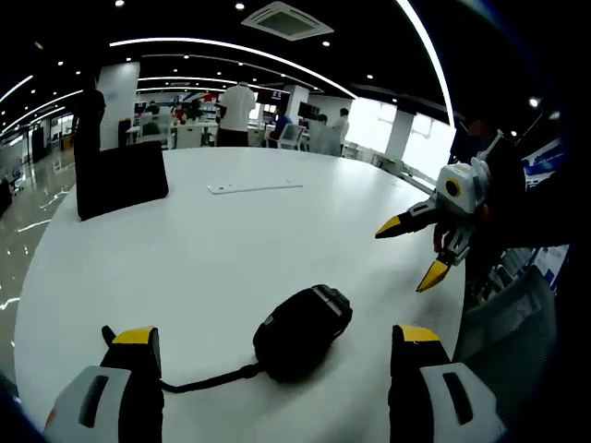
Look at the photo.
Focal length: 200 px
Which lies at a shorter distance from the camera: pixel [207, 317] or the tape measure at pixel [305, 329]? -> tape measure at pixel [305, 329]
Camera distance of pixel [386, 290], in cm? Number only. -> 28.5
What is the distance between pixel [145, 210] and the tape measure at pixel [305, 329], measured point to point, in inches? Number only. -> 14.8
